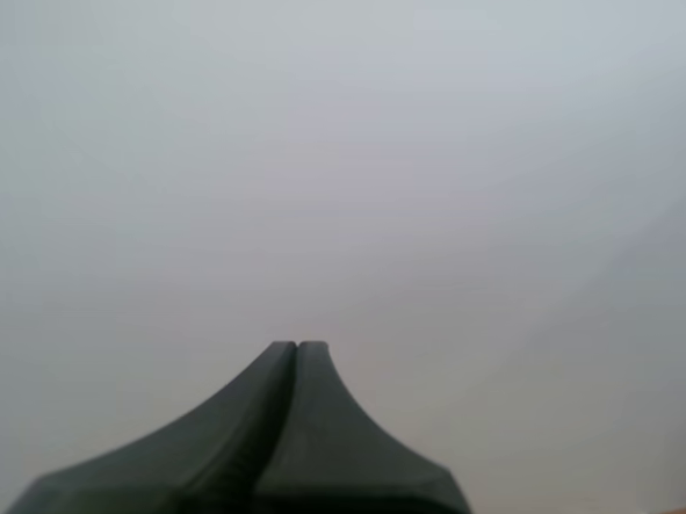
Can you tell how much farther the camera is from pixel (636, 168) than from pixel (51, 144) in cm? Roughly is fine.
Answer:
10
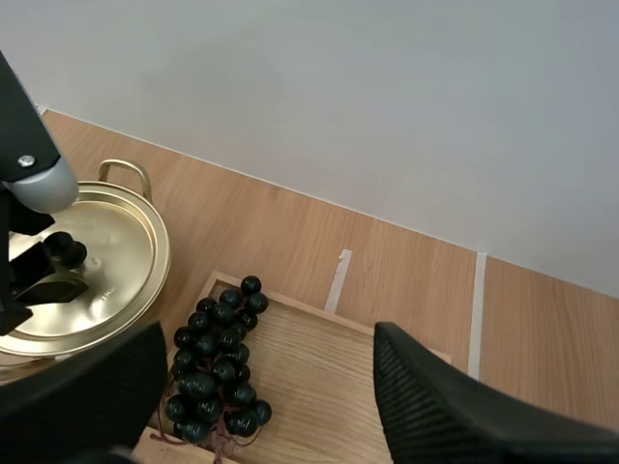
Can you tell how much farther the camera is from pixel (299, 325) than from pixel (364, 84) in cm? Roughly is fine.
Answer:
6
